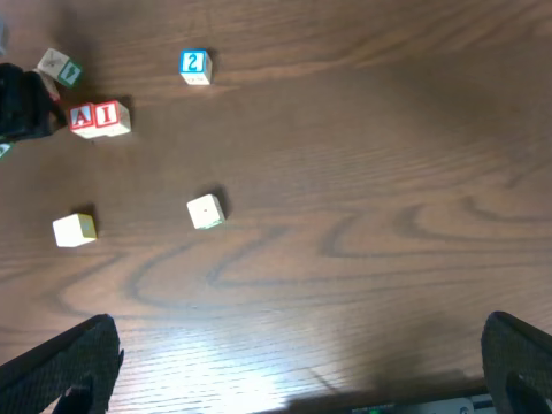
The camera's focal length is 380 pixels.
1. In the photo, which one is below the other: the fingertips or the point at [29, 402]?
The point at [29, 402] appears below the fingertips in the photo.
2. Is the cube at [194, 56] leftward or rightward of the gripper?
Left, no doubt.
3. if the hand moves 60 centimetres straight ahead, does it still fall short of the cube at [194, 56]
no
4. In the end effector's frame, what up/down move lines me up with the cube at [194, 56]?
Go 4.8 centimetres up.
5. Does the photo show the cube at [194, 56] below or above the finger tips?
In the photo, the cube at [194, 56] is above the finger tips.
